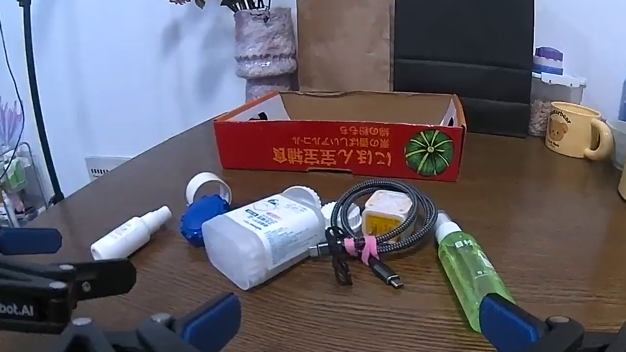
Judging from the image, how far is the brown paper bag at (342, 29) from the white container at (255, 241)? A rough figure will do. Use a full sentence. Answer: The actual distance between the brown paper bag at (342, 29) and the white container at (255, 241) is close to 57 cm.
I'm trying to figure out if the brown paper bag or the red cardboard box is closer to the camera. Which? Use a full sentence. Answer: Out of the brown paper bag and the red cardboard box, closest to the camera is the red cardboard box.
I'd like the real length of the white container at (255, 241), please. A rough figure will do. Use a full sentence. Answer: The maximum extent of the white container at (255, 241) is roughly 10 cm.
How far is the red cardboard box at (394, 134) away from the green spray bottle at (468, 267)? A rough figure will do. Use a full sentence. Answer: Between the red cardboard box at (394, 134) and the green spray bottle at (468, 267), the distance is 23 cm.
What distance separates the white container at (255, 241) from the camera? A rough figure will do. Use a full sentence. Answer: Seen from the camera, the white container at (255, 241) lies at a depth of 26 cm.
